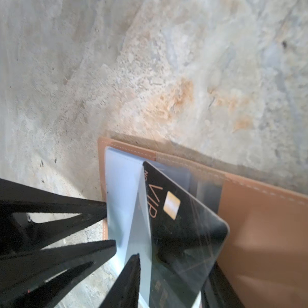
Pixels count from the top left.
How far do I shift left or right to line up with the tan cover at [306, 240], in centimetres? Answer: Right 5.4cm
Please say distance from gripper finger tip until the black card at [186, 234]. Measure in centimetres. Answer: 2.4cm
